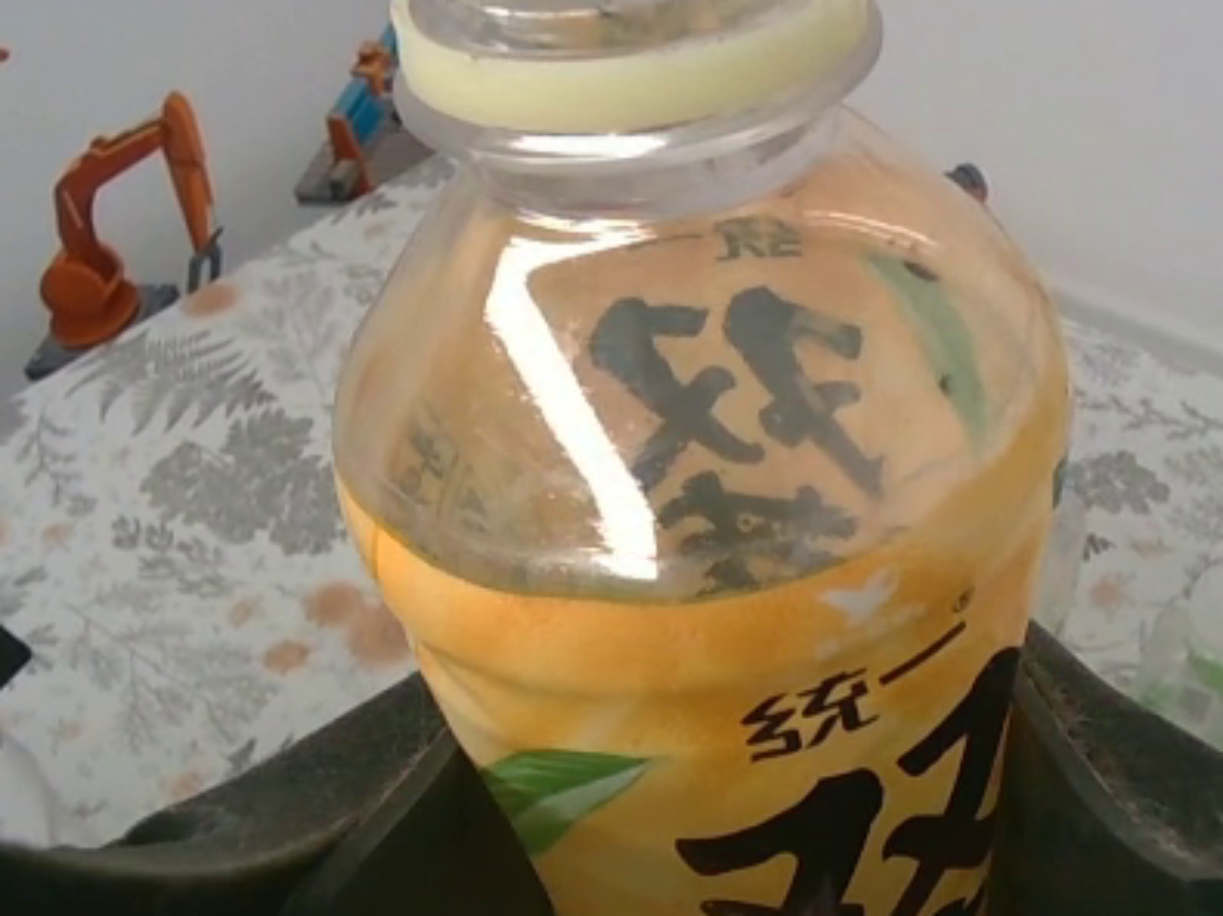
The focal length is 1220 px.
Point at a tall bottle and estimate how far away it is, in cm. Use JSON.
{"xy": [701, 422], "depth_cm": 7.7}
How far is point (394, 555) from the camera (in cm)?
8.3
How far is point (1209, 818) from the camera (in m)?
0.078
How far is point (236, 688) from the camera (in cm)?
63.1
